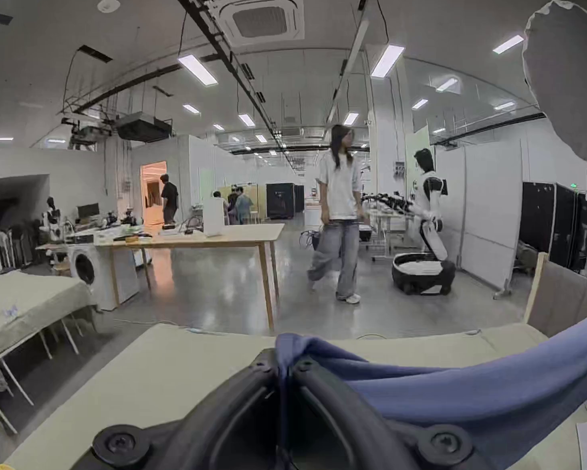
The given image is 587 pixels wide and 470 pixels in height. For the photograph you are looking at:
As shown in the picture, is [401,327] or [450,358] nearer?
[450,358]

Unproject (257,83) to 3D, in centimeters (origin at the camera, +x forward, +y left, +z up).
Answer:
(670.7, 115.7, 523.1)

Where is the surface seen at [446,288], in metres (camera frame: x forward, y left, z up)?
(2.078, -1.665, -0.546)

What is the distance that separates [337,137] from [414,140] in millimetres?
2331

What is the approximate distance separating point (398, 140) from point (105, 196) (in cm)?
867.3

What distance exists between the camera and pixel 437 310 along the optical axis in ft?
6.034

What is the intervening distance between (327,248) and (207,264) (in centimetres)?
232.5

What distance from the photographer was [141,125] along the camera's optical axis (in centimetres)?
480.3

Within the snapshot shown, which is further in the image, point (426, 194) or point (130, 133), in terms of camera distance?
point (130, 133)

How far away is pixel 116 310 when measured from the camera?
1.860 m

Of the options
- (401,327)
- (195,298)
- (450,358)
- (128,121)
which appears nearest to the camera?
(450,358)

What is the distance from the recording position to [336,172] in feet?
6.555

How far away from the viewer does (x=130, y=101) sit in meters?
5.303

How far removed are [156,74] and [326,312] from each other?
16.198 ft

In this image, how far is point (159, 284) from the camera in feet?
8.737

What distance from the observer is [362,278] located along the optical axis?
2796 millimetres

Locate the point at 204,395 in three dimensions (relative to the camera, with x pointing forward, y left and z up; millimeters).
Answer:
(564, 279, -505)

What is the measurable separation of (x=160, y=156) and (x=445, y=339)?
7.762 m

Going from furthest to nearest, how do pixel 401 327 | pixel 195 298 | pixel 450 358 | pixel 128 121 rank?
1. pixel 128 121
2. pixel 195 298
3. pixel 401 327
4. pixel 450 358

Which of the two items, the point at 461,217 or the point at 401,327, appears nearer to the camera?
the point at 401,327

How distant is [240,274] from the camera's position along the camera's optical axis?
3.090 m

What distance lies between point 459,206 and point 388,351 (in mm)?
3016

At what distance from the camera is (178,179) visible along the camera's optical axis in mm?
6203
